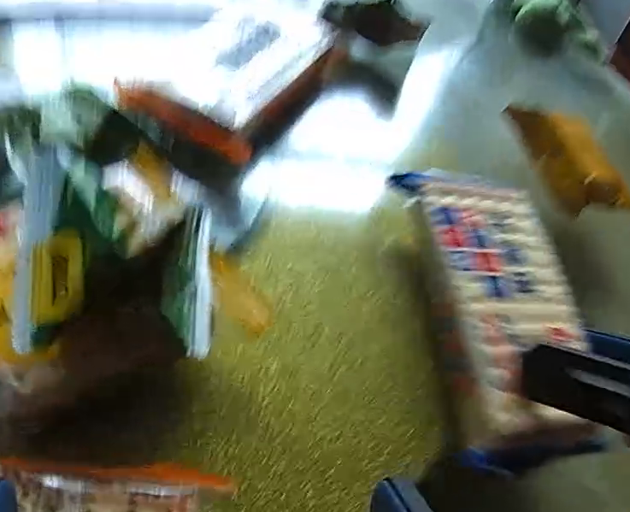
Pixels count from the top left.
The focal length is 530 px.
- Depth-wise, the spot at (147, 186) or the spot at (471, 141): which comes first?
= spot at (147, 186)
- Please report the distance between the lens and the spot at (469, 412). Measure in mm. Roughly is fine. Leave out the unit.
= 162
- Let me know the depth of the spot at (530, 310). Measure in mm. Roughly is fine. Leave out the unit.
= 179
